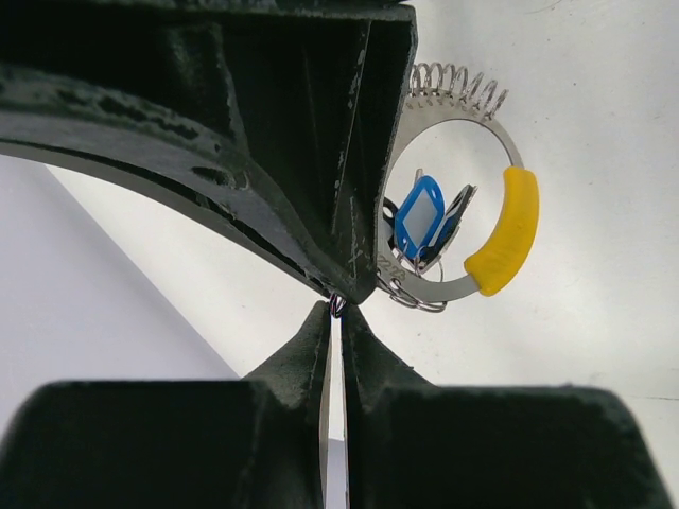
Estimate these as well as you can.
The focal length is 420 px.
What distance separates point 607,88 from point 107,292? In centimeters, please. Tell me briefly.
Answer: Point 107,292 lies at a distance from point 607,88 of about 66.4 cm.
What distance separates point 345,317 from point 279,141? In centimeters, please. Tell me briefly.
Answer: Point 279,141 lies at a distance from point 345,317 of about 6.0 cm.
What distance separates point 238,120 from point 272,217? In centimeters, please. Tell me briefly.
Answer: Point 272,217 lies at a distance from point 238,120 of about 2.2 cm.
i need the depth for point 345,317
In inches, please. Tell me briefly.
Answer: The estimated depth of point 345,317 from the camera is 4.9 in.
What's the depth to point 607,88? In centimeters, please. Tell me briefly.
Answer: In camera coordinates, point 607,88 has a depth of 22.9 cm.
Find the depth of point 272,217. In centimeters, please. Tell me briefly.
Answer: The camera sees point 272,217 at a depth of 8.0 cm.
